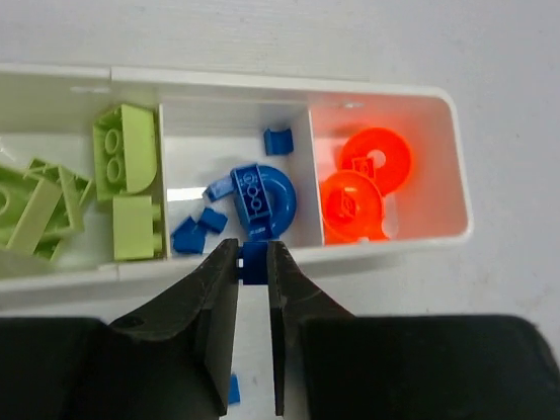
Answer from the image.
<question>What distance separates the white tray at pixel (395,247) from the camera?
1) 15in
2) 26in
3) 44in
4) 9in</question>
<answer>4) 9in</answer>
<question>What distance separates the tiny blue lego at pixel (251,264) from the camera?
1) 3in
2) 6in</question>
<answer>2) 6in</answer>
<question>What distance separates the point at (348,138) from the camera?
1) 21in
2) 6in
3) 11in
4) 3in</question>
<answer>3) 11in</answer>
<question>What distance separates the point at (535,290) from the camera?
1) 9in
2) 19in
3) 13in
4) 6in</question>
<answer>3) 13in</answer>
